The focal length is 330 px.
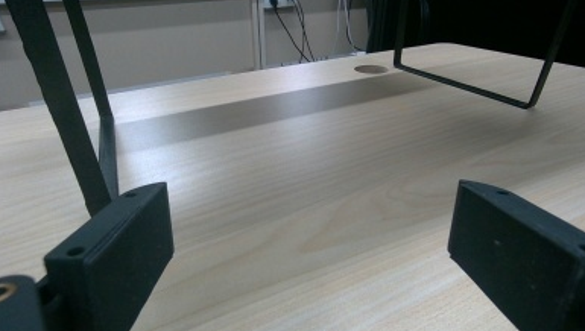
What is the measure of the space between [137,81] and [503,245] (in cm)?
153.4

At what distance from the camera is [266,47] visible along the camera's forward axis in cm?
160.8

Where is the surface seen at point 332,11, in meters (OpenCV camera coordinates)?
(0.197, -0.771, 1.671)

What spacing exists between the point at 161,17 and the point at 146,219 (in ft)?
4.766

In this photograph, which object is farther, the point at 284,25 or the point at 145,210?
the point at 284,25

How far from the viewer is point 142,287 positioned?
76 mm

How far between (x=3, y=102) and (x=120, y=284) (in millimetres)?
1564

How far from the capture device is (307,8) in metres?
1.606

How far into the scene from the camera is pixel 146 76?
139.5 cm

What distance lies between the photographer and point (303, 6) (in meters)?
1.589

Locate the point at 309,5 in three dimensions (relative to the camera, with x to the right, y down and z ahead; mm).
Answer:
(79, -768, 1600)

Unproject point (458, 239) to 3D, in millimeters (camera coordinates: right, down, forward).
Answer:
(46, 21, 93)

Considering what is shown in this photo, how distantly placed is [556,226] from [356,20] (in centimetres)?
187.3

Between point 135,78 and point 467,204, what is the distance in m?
1.514

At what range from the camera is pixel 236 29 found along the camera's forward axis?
148.2 cm

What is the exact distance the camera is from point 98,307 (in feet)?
0.199

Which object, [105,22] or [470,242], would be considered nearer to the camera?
[470,242]

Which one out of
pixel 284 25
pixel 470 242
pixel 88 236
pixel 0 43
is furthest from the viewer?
pixel 284 25

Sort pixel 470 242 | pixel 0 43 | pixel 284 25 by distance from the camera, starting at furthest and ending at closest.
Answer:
1. pixel 284 25
2. pixel 0 43
3. pixel 470 242

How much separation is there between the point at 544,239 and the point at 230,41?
1578 millimetres

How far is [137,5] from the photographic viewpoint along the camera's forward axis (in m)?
1.250

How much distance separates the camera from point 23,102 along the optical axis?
1.230 metres

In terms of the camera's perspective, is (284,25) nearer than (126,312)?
No
